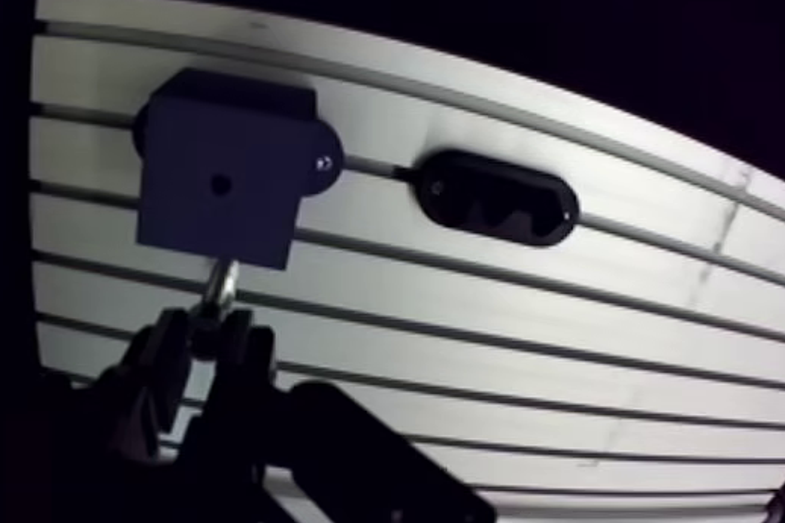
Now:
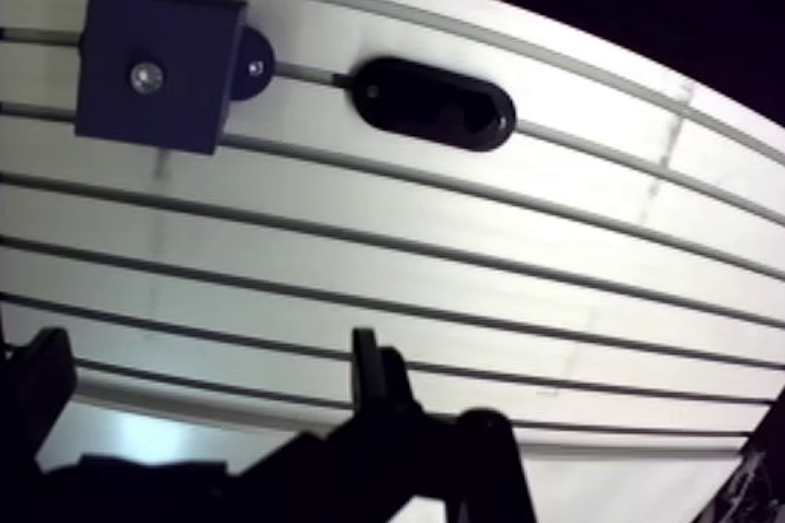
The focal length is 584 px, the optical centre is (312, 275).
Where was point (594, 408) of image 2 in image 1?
[631, 476]
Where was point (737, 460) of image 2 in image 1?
[763, 515]
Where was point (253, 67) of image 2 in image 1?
[321, 162]
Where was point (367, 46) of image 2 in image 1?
[432, 138]
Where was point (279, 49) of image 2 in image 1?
[345, 141]
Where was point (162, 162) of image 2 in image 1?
hidden
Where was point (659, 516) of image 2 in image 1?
out of view
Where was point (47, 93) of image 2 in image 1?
[96, 175]
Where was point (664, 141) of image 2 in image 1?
[719, 228]
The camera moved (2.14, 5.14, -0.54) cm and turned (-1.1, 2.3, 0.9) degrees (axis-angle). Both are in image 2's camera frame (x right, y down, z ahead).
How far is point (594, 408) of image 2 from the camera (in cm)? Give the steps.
Match in image 1: (631, 476)
Lens distortion: too large to triangulate
Depth ≈ 48.4 cm
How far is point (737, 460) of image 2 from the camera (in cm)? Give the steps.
Match in image 1: (763, 515)
Lens distortion: too large to triangulate
Depth ≈ 53.3 cm
